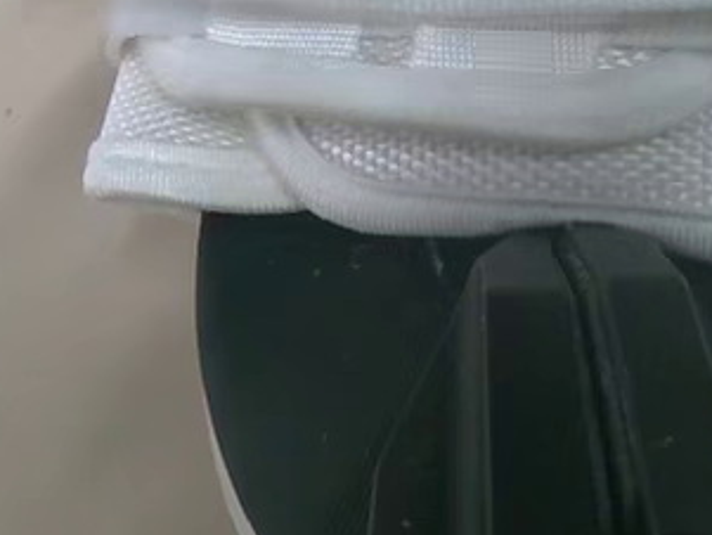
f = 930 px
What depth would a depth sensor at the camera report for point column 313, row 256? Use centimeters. 11.0 cm
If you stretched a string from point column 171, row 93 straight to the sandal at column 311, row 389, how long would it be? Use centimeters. 3.7 cm
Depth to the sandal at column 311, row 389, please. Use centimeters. 10.3 cm
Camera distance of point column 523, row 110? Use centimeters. 9.2 cm
